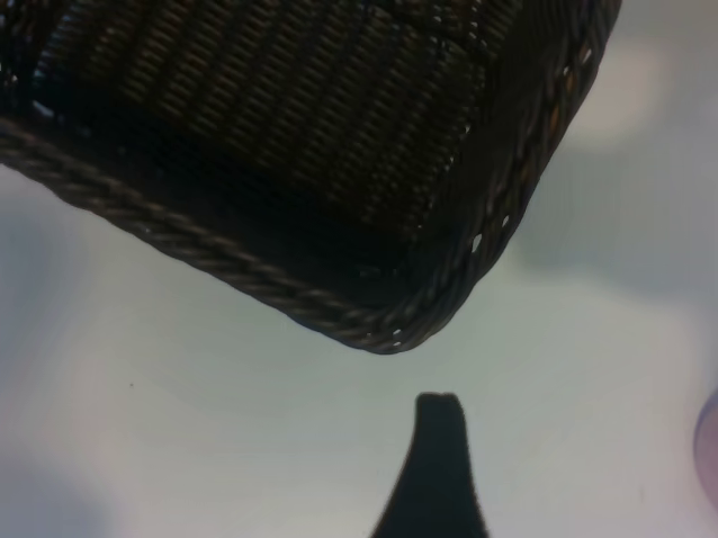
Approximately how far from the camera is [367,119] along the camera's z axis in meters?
0.351

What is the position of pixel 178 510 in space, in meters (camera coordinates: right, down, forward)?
(-0.103, 0.138, 0.336)

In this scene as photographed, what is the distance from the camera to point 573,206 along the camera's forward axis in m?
0.349

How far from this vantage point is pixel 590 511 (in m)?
0.313

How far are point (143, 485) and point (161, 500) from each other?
14 millimetres

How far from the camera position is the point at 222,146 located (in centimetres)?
35.0

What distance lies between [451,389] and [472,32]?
0.713 ft

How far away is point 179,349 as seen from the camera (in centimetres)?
35.4

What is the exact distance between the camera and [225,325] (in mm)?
354

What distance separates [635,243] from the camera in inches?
13.40

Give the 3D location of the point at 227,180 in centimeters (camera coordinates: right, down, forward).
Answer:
(-7.8, -5.3, 34.5)

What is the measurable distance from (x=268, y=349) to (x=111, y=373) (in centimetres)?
9.7

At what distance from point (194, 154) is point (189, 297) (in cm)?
8.8

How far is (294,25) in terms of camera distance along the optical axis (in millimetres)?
360

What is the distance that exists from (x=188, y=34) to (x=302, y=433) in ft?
0.838

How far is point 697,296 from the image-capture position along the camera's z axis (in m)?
0.330

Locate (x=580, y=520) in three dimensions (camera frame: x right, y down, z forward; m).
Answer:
(0.118, 0.134, 0.313)

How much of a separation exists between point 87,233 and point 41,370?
0.290ft
